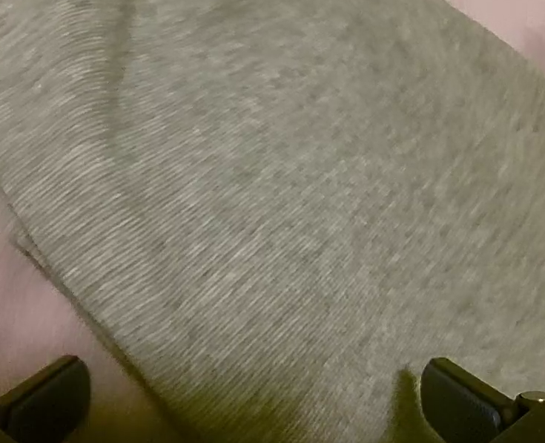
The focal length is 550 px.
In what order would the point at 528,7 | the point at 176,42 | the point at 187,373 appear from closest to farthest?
1. the point at 187,373
2. the point at 176,42
3. the point at 528,7

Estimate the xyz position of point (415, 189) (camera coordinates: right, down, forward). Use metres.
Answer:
(0.052, -0.012, 0.199)

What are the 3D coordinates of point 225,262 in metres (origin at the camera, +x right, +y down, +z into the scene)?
(-0.014, 0.012, 0.162)

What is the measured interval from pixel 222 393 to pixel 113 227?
2.11 inches

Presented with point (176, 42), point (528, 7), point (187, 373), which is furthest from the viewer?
point (528, 7)

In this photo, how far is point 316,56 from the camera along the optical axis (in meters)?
0.208

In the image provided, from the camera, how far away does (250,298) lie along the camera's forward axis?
0.161 metres

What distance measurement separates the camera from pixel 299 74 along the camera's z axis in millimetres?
201

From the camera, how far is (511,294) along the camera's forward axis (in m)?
0.197

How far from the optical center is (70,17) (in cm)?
15.0

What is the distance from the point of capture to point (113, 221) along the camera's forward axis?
5.65 inches

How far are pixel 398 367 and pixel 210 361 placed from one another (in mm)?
61

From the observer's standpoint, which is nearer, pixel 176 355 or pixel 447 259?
pixel 176 355

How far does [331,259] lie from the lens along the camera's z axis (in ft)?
0.578

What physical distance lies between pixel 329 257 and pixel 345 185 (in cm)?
2.8

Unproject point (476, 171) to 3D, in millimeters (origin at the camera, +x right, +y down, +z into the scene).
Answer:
(81, -20, 212)

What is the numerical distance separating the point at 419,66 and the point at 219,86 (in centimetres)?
9.0

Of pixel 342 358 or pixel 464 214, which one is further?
pixel 464 214

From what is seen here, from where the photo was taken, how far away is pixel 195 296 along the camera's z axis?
15.3 cm

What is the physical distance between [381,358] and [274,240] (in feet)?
0.164

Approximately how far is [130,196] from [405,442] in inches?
4.34

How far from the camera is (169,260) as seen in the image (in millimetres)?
152

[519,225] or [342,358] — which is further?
[519,225]
